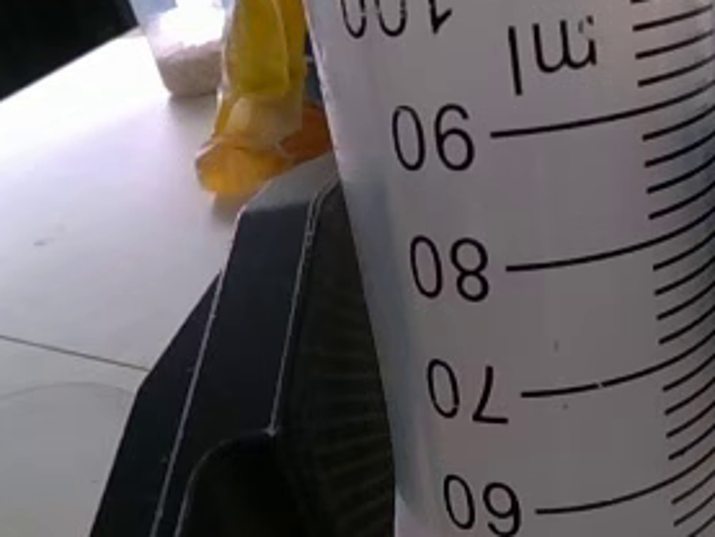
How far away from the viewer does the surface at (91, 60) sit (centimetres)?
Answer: 77.3
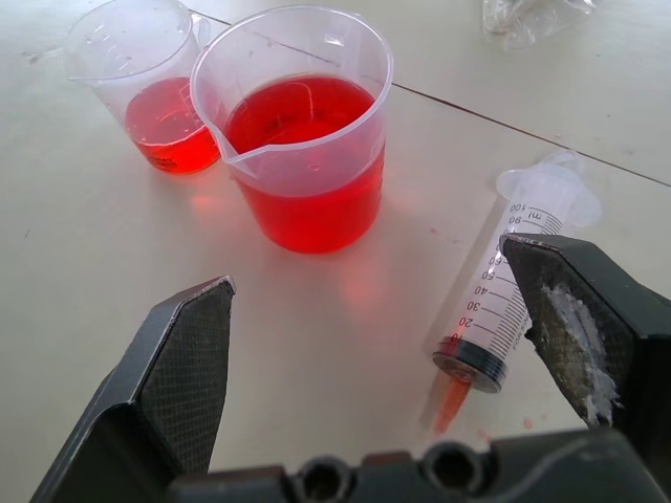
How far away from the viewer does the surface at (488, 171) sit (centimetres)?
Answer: 25.2
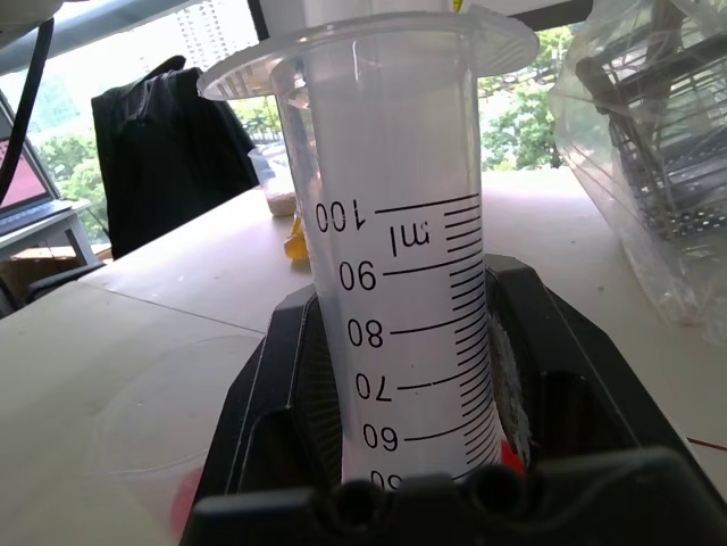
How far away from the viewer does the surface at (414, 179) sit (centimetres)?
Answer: 7.1
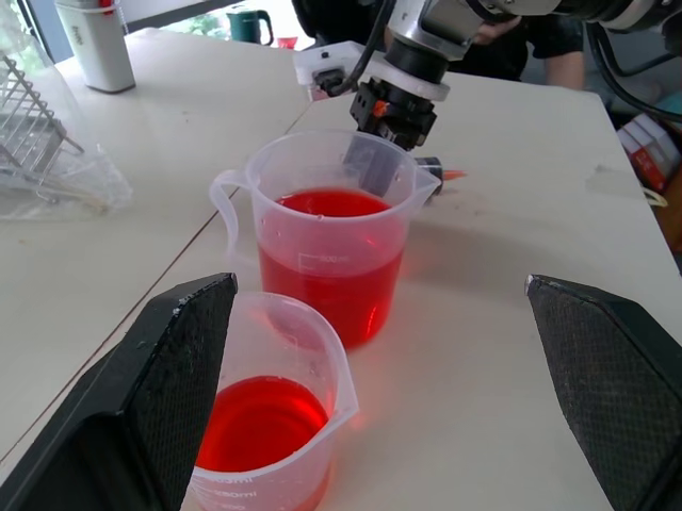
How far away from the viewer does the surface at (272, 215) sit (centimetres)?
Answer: 21.2
